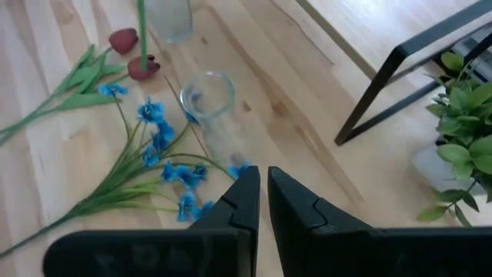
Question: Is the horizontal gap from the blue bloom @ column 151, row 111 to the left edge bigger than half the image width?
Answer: no

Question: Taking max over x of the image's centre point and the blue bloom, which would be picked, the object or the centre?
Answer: the centre

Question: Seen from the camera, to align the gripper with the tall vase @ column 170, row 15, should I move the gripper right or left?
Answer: left

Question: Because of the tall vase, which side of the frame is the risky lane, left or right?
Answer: left

